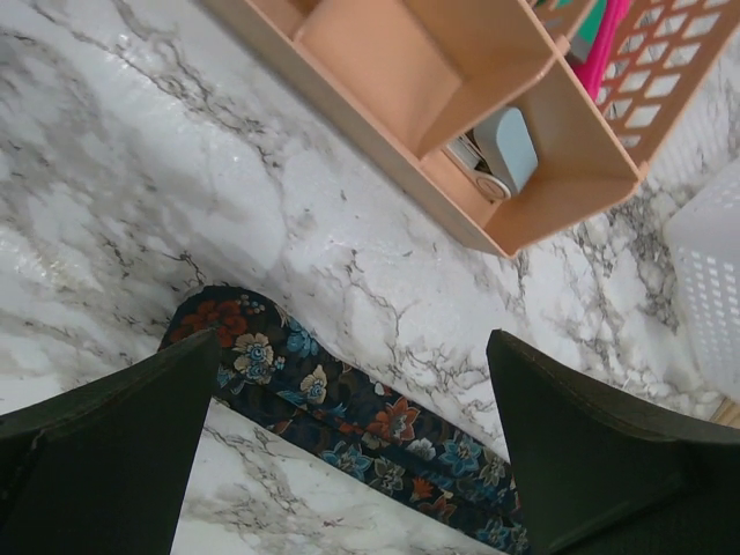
**If we only count the gripper's forward direction, how far is the organiser located at 405,74 from the fingertips? Answer in a sentence.**
The approach depth from the fingertips to the organiser located at 405,74 is about 145 mm.

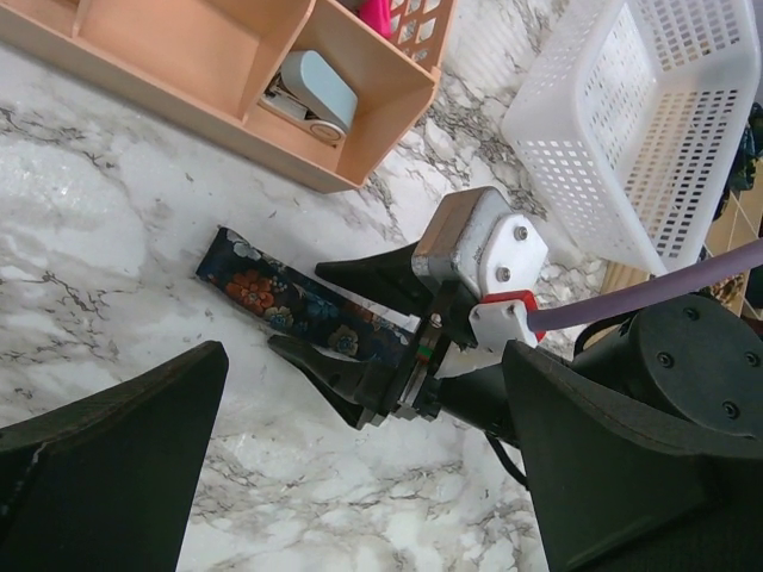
**If we only count the gripper's forward direction, how far is the organiser located at 197,62 from the fingertips? Answer in a sentence.**
The approach depth from the fingertips to the organiser located at 197,62 is about 170 mm.

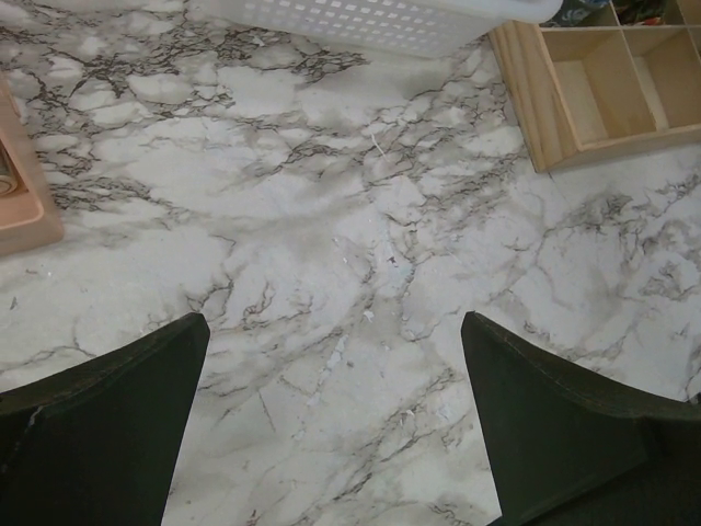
**If we only count the gripper's forward direction, how far is the wooden tray located at 602,90 from the fingertips? Answer in a sentence.**
The approach depth from the fingertips to the wooden tray located at 602,90 is about 340 mm.

